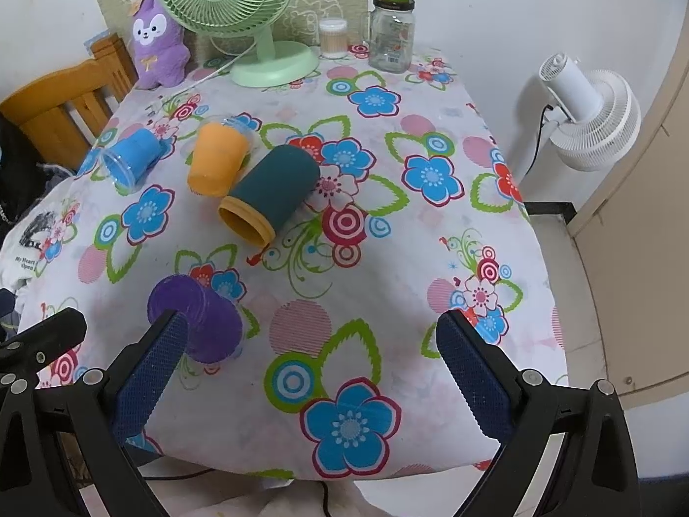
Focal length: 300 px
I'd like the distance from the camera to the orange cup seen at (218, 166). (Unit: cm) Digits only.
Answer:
33.2
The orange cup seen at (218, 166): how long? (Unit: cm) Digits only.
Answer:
9.0
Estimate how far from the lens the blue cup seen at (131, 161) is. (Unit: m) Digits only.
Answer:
0.359
